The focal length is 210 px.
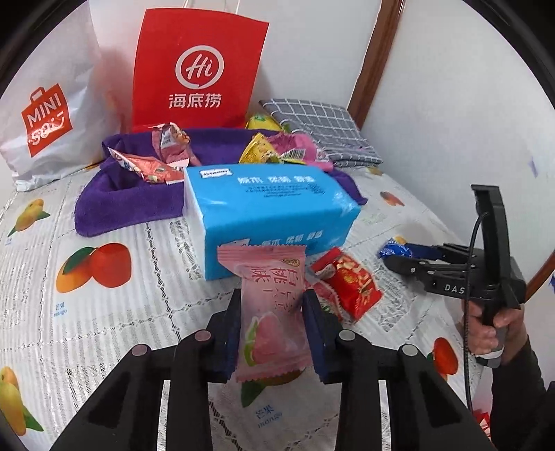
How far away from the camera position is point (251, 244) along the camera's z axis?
156 mm

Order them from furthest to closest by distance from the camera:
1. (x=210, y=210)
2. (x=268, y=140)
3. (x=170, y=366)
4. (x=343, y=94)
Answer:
(x=343, y=94) > (x=268, y=140) > (x=210, y=210) > (x=170, y=366)

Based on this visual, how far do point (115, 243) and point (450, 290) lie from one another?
1.025ft

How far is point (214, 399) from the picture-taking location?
3.82 inches

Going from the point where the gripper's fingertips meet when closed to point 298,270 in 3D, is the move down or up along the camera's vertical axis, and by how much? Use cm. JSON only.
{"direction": "up", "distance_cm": 1.9}

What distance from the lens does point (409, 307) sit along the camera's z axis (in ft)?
0.603

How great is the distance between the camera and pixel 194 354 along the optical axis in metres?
0.063

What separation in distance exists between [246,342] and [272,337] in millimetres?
13

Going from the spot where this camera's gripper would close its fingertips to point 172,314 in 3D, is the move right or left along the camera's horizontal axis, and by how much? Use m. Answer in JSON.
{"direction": "left", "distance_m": 0.072}

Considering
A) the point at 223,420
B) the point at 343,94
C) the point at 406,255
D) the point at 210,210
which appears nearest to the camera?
the point at 223,420

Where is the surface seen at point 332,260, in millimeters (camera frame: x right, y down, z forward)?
(51, 17, 178)

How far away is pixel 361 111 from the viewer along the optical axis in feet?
2.027

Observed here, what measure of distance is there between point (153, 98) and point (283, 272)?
0.356 meters

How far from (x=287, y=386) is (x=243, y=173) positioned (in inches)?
6.60

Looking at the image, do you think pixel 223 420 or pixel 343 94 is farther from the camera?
pixel 343 94

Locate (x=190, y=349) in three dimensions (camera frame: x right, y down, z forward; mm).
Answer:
(-30, 39, 65)

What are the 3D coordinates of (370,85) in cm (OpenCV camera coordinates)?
(33.8, -54.4, 53.9)

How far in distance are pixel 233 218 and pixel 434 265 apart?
200 millimetres

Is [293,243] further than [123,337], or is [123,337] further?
[293,243]

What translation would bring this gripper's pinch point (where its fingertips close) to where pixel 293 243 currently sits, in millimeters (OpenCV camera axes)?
(17, -33, 51)

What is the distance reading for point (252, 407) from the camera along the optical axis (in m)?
0.098

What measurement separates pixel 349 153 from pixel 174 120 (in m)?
0.377

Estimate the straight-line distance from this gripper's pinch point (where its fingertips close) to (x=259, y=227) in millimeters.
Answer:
49

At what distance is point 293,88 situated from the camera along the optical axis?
485 millimetres

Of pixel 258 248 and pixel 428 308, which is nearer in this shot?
pixel 258 248

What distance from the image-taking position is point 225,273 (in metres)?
0.163

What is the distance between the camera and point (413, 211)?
384mm
